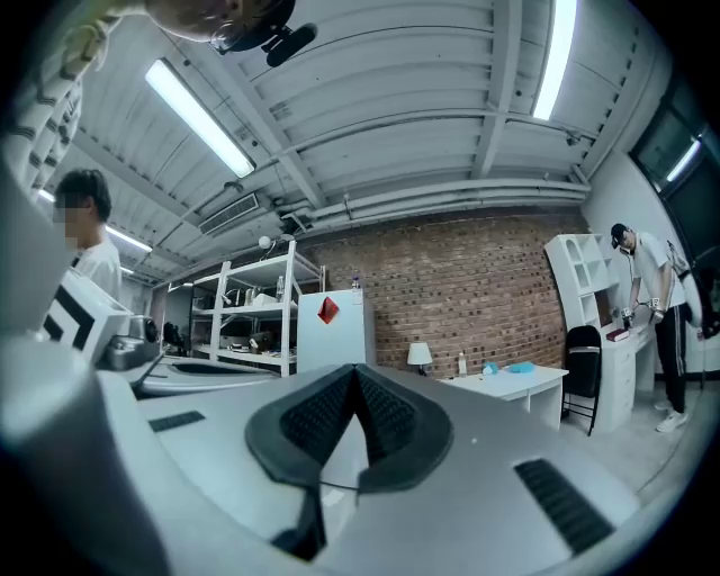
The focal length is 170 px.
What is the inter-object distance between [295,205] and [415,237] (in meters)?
1.451

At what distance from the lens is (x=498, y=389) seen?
79.5 cm

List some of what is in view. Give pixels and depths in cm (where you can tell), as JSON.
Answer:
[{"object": "small lamp", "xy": [420, 357], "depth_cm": 126.5}, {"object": "desk", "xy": [512, 383]}]

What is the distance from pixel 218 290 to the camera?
1536 millimetres

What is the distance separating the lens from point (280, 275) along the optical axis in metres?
1.669

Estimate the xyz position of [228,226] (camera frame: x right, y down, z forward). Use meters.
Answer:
(-1.795, -0.775, 1.973)

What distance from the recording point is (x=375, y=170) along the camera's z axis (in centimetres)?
167.5

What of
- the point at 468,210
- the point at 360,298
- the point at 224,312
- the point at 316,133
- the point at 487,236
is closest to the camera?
the point at 360,298

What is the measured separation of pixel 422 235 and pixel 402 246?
26.6cm

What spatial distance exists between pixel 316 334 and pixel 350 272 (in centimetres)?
91.8

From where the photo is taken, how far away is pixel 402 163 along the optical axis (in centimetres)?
158.6

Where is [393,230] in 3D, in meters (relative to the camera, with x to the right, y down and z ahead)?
(0.411, -0.611, 1.916)

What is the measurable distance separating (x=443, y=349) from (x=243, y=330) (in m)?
2.391

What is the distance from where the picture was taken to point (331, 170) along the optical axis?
1.655 metres

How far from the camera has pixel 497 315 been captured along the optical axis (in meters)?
1.340

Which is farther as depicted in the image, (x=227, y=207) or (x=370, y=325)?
(x=227, y=207)

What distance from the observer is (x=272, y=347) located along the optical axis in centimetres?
145.0

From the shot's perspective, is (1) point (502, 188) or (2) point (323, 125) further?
(1) point (502, 188)
